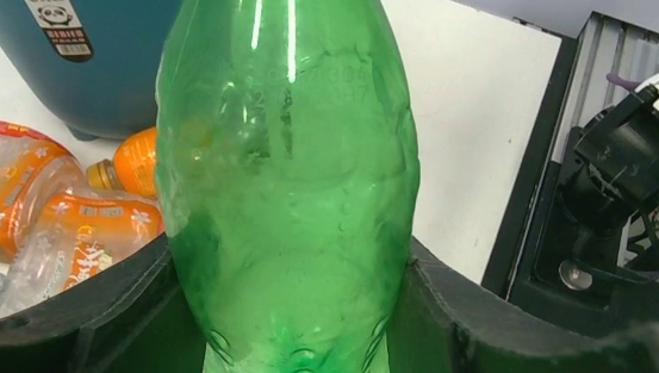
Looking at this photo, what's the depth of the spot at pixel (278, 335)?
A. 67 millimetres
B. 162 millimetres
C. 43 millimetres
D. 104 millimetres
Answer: D
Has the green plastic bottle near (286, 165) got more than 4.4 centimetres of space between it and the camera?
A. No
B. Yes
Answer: B
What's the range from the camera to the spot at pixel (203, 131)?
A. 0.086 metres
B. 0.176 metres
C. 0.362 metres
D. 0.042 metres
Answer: A
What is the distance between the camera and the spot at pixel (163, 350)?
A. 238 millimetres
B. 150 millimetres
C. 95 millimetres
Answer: C
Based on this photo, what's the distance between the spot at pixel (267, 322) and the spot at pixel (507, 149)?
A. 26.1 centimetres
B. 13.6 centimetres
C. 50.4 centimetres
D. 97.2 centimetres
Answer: C
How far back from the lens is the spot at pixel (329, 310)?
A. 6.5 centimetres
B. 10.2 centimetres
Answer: B
